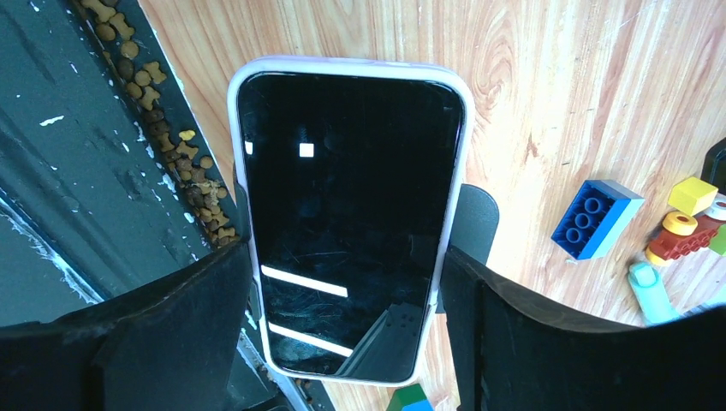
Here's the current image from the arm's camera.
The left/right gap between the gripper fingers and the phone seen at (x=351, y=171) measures 0.003m to the right.
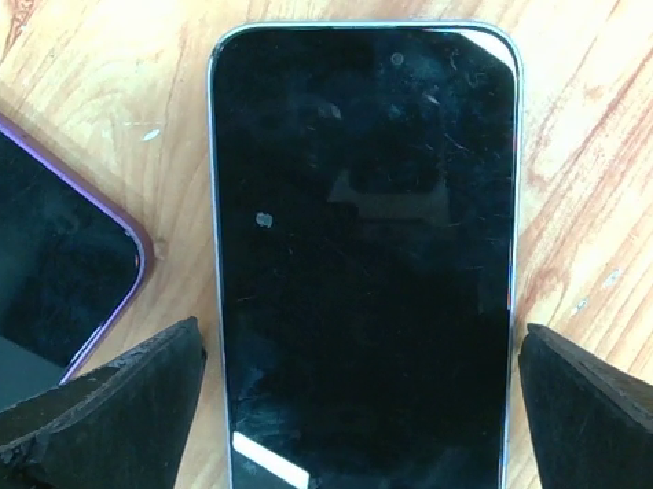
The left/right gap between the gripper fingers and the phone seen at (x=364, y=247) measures 0.001m to the right.
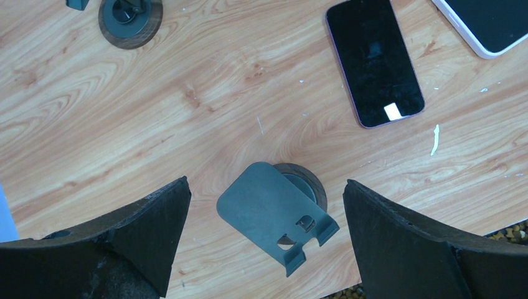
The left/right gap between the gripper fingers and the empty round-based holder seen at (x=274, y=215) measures 0.006m to the right.
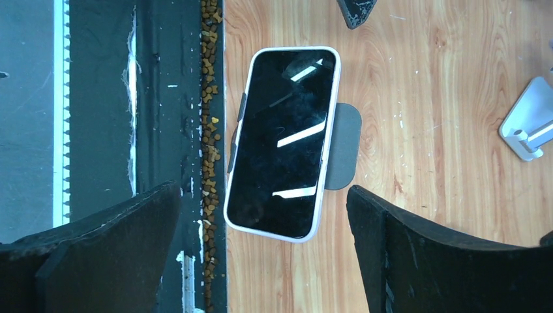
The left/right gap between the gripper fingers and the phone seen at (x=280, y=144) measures 0.011m to the right.
